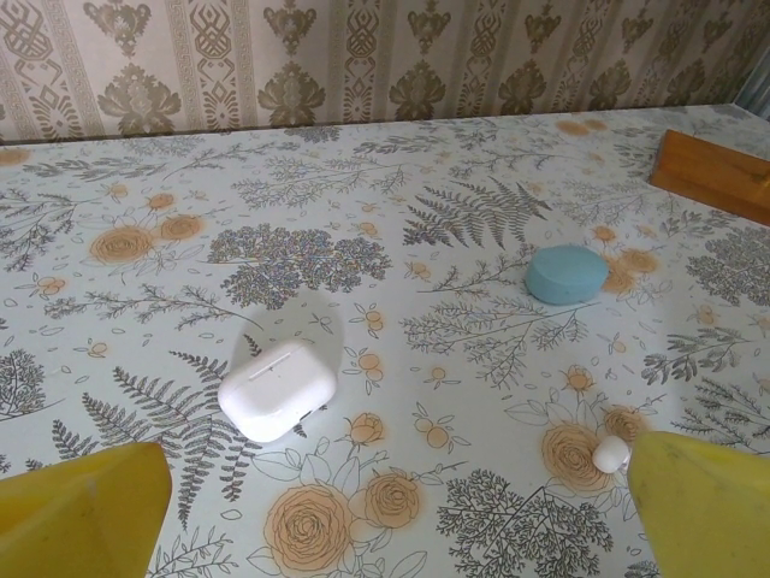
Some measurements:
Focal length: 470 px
### Set the gripper width for the charging case: how wide is it?
Options: 0.080 m | 0.025 m | 0.037 m | 0.054 m
0.054 m

### Quick one: depth of the charging case?
Options: 0.144 m | 0.239 m
0.239 m

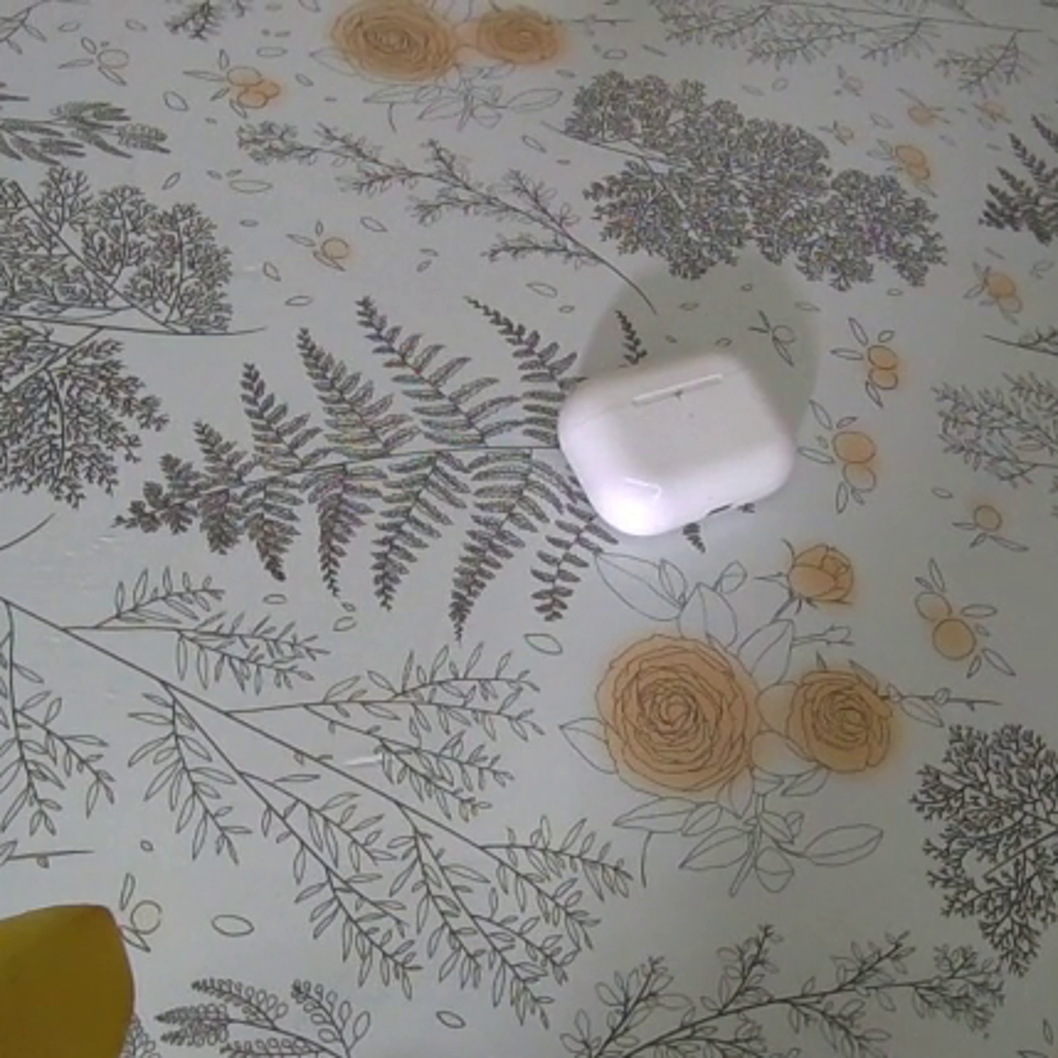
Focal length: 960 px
### Set the gripper width for the small white boxy charging case: how wide is it?
Options: 0.372 m | 0.055 m | 0.104 m | 0.196 m
0.055 m

### Quick one: depth of the small white boxy charging case?
Options: 0.238 m | 0.165 m
0.238 m

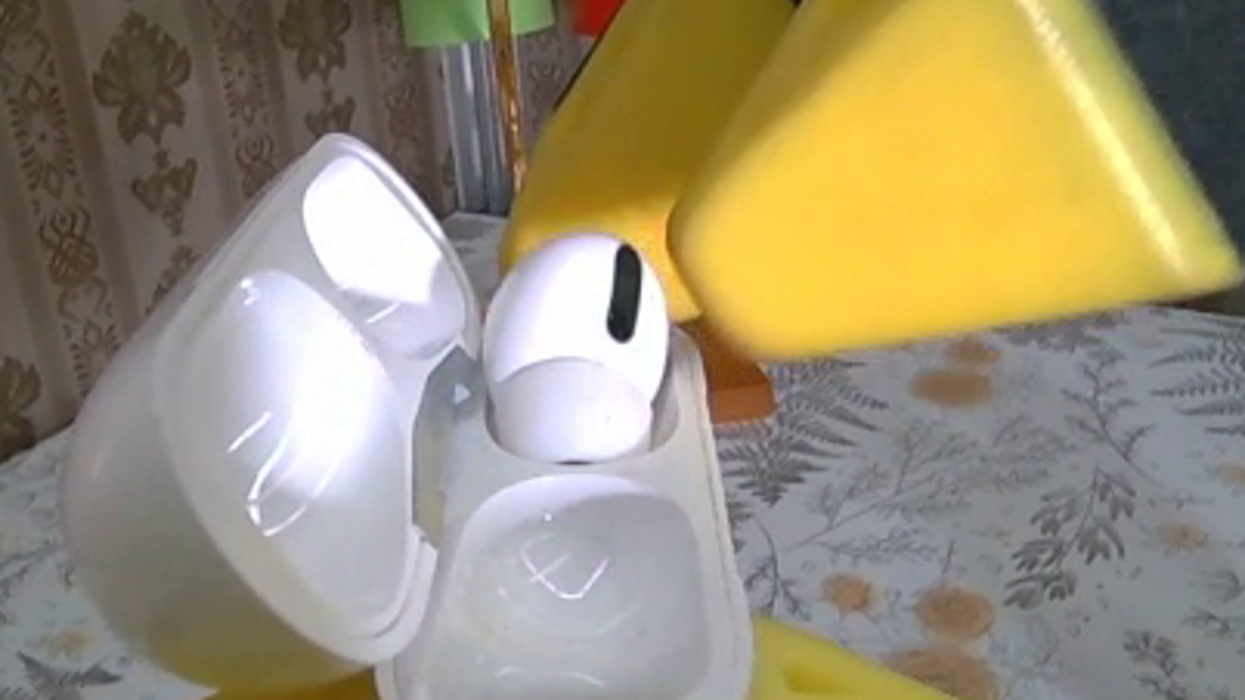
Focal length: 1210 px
### Set the gripper width for the seated earbud: how wide is it?
Options: 0.027 m | 0.051 m | 0.014 m
0.014 m

### Quick one: depth of the lid seen at column 236, row 484?
Options: 0.188 m | 0.335 m | 0.105 m | 0.059 m
0.059 m

